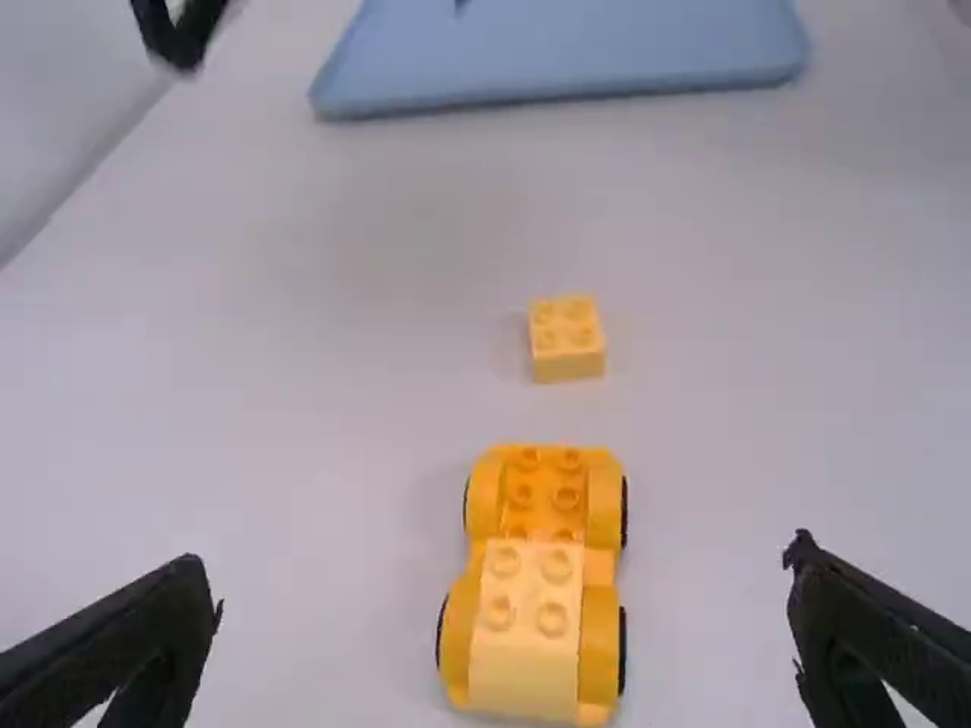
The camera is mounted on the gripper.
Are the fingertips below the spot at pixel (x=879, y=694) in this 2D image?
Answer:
No.
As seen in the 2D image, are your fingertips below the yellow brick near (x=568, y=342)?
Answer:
Yes.
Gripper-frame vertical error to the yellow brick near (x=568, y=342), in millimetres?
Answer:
Down 35 mm.
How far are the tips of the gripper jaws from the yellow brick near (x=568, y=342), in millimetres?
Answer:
Approximately 184 mm.
